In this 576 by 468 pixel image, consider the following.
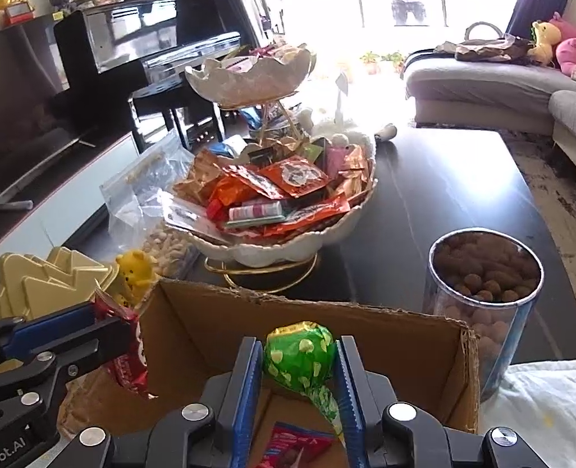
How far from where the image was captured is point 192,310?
0.26 metres

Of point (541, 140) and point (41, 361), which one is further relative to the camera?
point (541, 140)

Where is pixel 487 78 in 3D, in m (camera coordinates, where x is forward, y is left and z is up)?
(1.309, -0.921, 0.745)

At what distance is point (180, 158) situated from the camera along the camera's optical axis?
1.867ft

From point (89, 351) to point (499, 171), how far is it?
719mm

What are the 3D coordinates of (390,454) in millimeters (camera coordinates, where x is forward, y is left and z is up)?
(64, -23, -49)

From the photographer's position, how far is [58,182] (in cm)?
118.6

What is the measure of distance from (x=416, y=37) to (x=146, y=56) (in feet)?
10.44

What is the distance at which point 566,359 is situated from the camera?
0.27 metres

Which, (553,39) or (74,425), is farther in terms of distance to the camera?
(553,39)

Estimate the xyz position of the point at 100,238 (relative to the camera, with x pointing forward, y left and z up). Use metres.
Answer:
(1.291, 0.781, -0.011)

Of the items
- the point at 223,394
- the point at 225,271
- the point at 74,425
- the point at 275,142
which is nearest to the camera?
the point at 223,394

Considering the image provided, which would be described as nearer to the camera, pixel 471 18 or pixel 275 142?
pixel 275 142

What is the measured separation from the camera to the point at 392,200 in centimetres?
57.1

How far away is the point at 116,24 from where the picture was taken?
142.4 cm

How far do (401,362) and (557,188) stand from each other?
4.930ft

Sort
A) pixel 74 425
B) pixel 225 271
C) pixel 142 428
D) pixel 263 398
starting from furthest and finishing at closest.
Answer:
pixel 225 271
pixel 263 398
pixel 142 428
pixel 74 425

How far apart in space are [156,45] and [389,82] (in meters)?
2.31

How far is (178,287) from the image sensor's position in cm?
25.2

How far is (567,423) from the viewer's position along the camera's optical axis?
0.680 feet

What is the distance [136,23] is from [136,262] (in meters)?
1.82

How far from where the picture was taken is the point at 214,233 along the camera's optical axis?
0.44m

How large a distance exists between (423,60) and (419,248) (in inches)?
61.95
